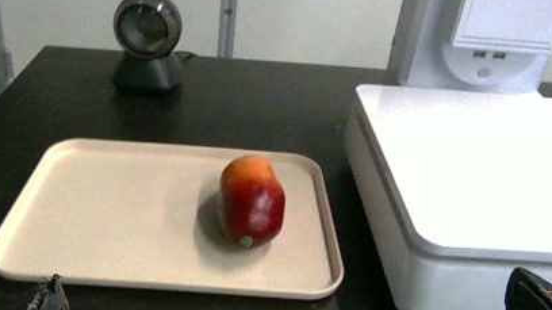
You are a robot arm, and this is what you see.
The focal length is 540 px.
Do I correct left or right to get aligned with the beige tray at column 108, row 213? Left.
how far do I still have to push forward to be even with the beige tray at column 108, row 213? ~35.5cm.
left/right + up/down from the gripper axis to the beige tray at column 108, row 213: 12.3cm to the left, 23.1cm down.
